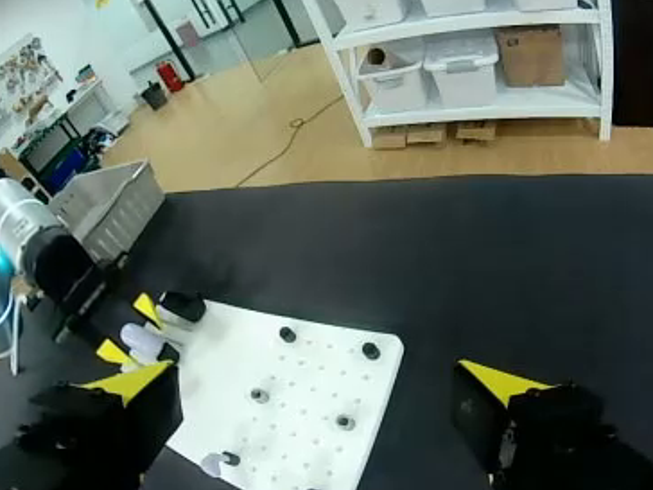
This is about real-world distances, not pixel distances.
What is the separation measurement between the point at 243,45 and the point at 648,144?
335.8 cm

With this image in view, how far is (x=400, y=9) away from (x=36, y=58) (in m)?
4.155

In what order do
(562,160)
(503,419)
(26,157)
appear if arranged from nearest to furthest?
(503,419) → (562,160) → (26,157)

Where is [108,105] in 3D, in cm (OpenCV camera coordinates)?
(-263.4, -167.1, 381.1)

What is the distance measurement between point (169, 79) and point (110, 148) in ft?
3.407

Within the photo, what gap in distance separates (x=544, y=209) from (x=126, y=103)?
501.2 centimetres

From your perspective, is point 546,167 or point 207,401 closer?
point 207,401

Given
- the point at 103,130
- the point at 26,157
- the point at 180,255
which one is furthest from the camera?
the point at 103,130

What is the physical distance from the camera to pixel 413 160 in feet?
5.352

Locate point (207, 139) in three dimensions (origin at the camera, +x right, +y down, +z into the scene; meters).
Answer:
(-0.882, -0.778, 2.635)

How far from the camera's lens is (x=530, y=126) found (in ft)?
4.875

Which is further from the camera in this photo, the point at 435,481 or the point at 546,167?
the point at 546,167

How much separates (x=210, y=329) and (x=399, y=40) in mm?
1464

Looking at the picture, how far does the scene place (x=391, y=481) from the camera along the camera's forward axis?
0.223 m

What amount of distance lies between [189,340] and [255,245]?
5.34 inches

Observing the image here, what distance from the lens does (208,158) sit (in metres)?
2.408

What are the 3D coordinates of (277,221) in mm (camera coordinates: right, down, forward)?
(-59, -28, 454)

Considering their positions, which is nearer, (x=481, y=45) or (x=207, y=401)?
(x=207, y=401)

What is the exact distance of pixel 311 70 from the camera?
9.147 feet

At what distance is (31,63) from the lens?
2.931 metres

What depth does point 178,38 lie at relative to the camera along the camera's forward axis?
365.4 centimetres

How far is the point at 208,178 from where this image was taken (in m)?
2.218

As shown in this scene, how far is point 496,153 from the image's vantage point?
4.807ft
